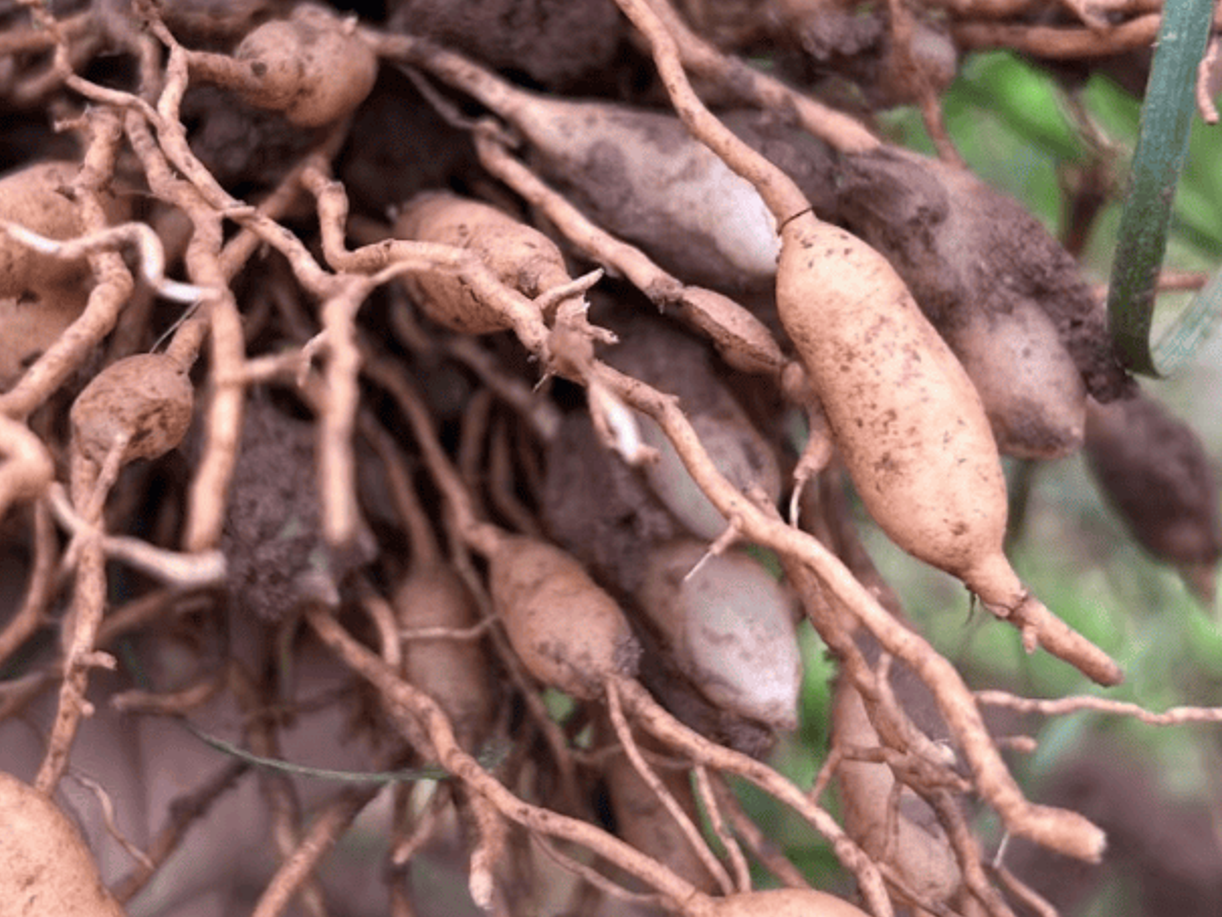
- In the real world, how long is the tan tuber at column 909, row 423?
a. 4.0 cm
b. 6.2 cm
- a
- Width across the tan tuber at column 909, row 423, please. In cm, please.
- 1.1 cm
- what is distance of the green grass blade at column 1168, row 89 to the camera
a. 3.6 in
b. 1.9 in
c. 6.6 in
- c
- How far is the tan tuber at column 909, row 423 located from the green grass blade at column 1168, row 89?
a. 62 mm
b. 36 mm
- b
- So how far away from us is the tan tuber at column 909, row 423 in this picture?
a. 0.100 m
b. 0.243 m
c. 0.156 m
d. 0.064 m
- c
